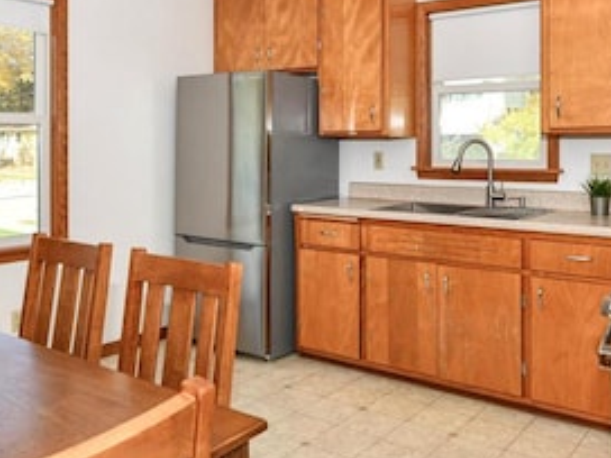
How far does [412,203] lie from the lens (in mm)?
4006

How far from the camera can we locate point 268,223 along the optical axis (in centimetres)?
388

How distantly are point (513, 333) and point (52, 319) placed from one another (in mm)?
2062

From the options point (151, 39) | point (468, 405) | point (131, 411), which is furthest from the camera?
point (151, 39)

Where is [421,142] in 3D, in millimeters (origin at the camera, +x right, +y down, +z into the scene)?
(687, -528, 4032)

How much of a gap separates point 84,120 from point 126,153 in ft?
1.13

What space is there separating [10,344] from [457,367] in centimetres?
223

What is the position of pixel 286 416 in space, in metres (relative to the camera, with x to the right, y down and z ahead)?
(-0.09, 0.84, 3.22)

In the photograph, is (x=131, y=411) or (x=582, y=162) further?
(x=582, y=162)

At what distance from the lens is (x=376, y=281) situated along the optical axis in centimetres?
365

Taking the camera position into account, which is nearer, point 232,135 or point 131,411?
point 131,411

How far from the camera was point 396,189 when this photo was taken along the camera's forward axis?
13.7 ft

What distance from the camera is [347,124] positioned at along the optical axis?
3906mm

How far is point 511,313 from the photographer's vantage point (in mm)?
3206

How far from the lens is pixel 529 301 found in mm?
3145

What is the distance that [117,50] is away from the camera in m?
3.85

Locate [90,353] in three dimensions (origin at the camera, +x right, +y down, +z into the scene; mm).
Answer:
(-588, 332, 1911)

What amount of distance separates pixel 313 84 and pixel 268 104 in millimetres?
415

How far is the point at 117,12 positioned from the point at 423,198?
6.88 feet

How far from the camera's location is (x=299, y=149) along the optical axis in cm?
402

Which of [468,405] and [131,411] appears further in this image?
[468,405]

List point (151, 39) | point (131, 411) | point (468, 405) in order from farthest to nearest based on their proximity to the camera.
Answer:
1. point (151, 39)
2. point (468, 405)
3. point (131, 411)

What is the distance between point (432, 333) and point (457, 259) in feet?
1.33
